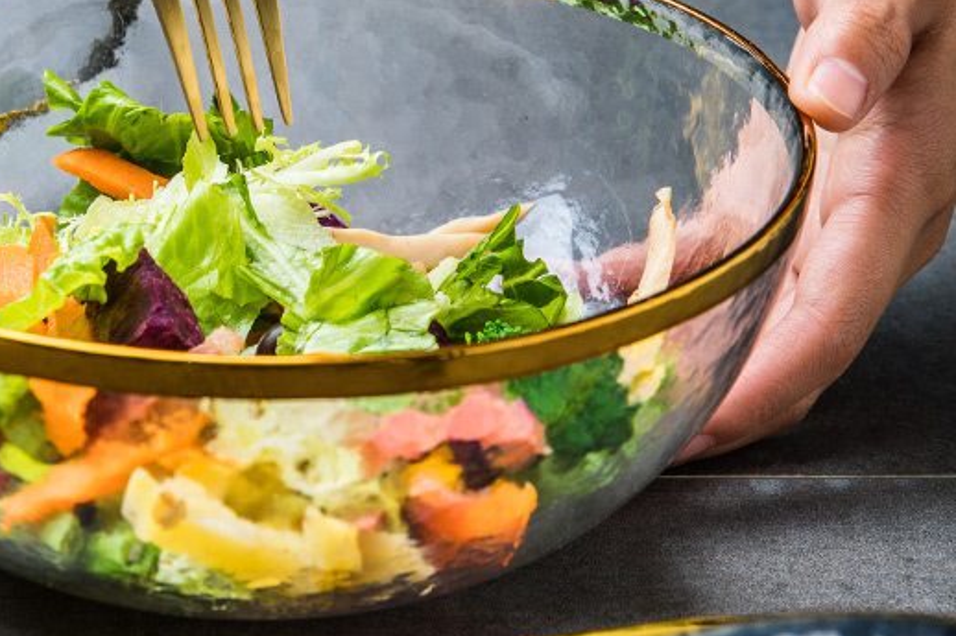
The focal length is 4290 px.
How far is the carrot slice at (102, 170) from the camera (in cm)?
122.8
